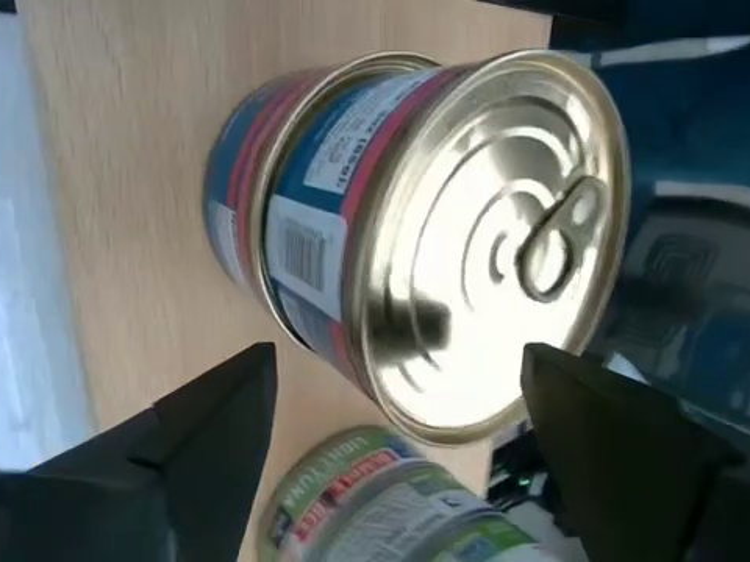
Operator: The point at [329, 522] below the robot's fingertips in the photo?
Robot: yes
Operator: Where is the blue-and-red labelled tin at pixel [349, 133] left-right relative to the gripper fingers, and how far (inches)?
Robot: 0.5 inches left
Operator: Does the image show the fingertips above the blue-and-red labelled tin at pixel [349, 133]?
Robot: no
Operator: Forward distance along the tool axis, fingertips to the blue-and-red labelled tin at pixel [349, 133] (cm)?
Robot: about 1.1 centimetres
